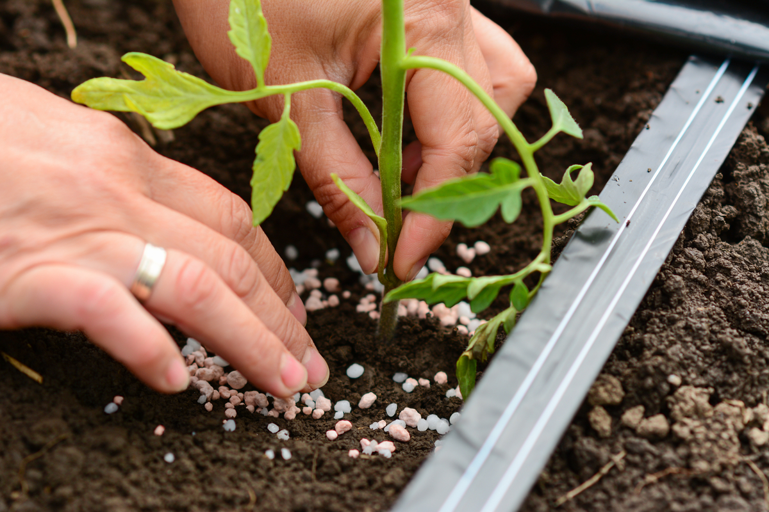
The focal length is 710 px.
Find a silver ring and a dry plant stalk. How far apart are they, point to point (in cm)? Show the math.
Silver ring: pixel (147, 271), depth ≈ 23.9 cm
Dry plant stalk: pixel (591, 479), depth ≈ 24.2 cm
Gap in the image plane ≈ 16.7 cm
Depth gap = 24.2 - 23.9 = 0.3 cm
Total distance = sqrt(gap in the image plane^2 + depth gap^2) = sqrt(16.7^2 + 0.3^2) = 16.7 cm
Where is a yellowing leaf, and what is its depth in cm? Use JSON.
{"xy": [154, 93], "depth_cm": 23.8}
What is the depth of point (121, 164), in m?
0.261
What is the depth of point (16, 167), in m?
0.248
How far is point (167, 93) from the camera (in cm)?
23.8
